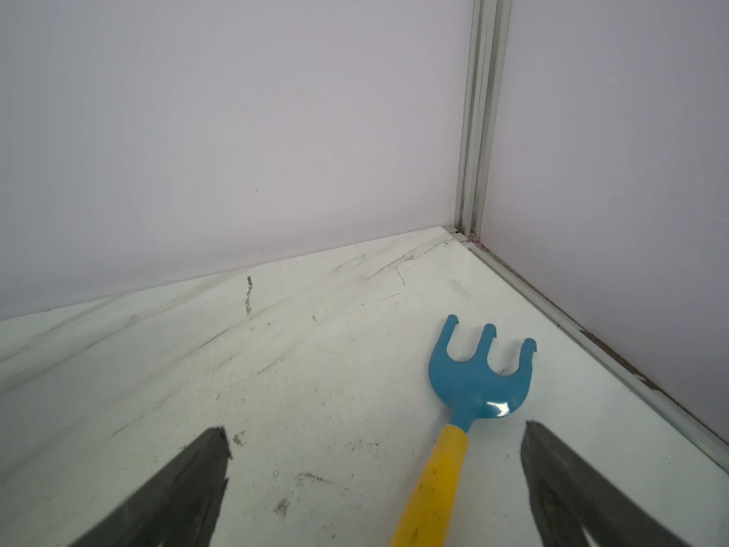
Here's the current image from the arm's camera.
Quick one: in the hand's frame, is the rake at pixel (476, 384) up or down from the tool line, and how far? down 7.7 cm
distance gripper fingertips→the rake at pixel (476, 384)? 14.5 cm
